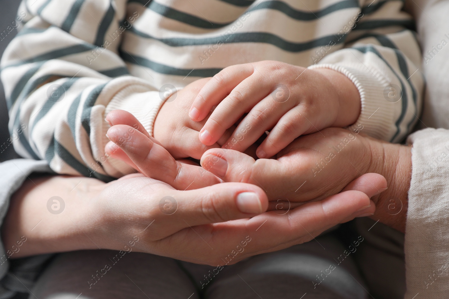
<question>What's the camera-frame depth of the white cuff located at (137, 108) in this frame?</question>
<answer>roughly 22.9 cm</answer>
